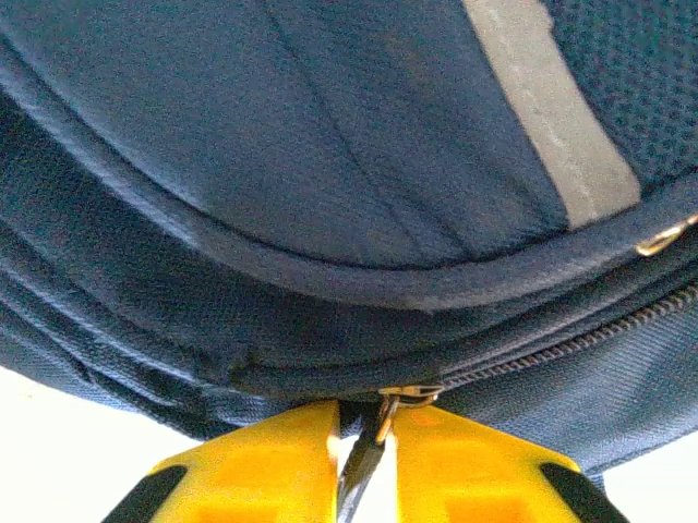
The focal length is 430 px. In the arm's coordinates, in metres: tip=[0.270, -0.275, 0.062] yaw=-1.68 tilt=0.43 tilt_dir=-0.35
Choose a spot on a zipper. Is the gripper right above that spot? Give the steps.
Zipper: pixel (567, 343)
Where the gripper would land: (355, 420)
Gap right in the picture: about 0.037 m
Gap up in the picture: about 0.020 m
Picture right, in the arm's axes = (cos(yaw), sin(yaw)) = (cos(-1.68), sin(-1.68)) = (-0.109, -0.994)
Picture up, in the arm's axes = (-sin(yaw), cos(yaw)) = (0.994, -0.109)
Move = gap right * picture right + gap up * picture up = 0.037 * (-0.109, -0.994) + 0.020 * (0.994, -0.109) = (0.016, -0.039) m
Goal = tip + move = (0.270, -0.275) + (0.016, -0.039) = (0.286, -0.314) m
Distance to move = sqrt(0.016^2 + (-0.039)^2) = 0.042 m
Lined up (within 0.02 m)? 0.042 >= 0.02, so no
